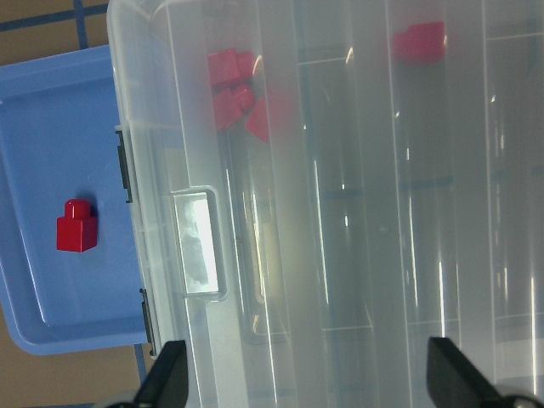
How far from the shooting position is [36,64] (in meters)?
0.428

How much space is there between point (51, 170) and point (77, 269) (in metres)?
0.122

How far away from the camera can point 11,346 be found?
497mm

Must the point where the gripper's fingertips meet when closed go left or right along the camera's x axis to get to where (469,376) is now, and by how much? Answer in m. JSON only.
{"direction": "right", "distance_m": 0.045}

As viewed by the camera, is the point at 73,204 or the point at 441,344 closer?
the point at 441,344

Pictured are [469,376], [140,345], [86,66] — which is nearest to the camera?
[469,376]

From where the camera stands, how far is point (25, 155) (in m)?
0.463

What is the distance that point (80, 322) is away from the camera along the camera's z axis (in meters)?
0.485

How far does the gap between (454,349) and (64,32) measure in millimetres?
489

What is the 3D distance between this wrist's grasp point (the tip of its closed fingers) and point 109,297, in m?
0.386

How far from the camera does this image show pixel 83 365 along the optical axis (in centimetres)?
49.3

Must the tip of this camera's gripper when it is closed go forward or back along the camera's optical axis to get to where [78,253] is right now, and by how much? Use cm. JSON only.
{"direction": "forward", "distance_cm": 31.5}

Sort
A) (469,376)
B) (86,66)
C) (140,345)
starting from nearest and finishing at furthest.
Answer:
(469,376) < (86,66) < (140,345)

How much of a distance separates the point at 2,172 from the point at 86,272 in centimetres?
15.2

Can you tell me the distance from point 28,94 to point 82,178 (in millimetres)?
111

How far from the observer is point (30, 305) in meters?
0.480

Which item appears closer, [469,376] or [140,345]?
[469,376]

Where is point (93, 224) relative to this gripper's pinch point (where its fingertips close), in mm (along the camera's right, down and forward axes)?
(-223, -35, 301)

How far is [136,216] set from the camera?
28.3 cm

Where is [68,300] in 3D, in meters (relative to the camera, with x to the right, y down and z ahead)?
(-0.253, 0.116, 0.483)

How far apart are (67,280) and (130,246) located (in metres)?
0.092

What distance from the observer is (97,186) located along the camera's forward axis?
18.18 inches

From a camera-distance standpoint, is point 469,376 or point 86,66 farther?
point 86,66

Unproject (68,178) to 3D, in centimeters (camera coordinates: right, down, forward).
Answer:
(-24.2, -3.1, 46.3)

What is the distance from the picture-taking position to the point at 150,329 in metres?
0.294

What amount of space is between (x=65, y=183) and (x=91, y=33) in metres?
0.172

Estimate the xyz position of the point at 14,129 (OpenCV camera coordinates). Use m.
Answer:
(-0.304, -0.089, 0.459)
